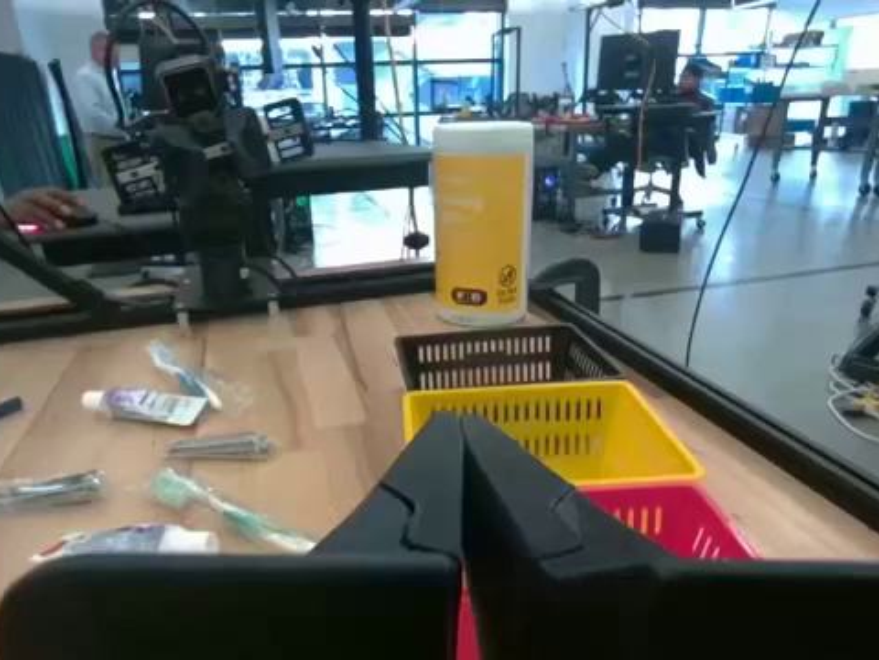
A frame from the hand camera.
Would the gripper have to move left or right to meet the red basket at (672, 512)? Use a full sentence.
Relative to the end effector, the red basket at (672, 512) falls on the right.
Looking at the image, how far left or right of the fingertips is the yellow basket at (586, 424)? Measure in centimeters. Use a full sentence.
Seen from the wrist camera, the yellow basket at (586, 424) is offset from the fingertips by 10.9 cm to the right.
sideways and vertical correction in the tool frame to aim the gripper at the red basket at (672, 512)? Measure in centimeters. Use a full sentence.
To line the gripper up with the red basket at (672, 512) in its own frame, it should move 12.0 cm to the right and 13.1 cm down.
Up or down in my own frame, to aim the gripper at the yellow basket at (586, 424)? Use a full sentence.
In gripper coordinates, the vertical direction toward the yellow basket at (586, 424) is down.
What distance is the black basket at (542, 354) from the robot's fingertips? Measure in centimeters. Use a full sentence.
The gap between the jaw tips and the black basket at (542, 354) is about 42.2 cm.
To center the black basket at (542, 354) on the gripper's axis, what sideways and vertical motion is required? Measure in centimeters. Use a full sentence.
The sideways and vertical offset from the gripper's axis to the black basket at (542, 354) is 10.4 cm to the right and 14.4 cm down.
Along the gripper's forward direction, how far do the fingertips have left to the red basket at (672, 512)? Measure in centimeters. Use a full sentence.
The fingertips would come level with the red basket at (672, 512) after a forward move of 14.9 cm.
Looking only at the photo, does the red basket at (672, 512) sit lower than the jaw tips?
Yes.
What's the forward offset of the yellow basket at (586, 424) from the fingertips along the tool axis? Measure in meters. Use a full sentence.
The gripper's remaining advance to be level with the yellow basket at (586, 424) is 0.262 m.
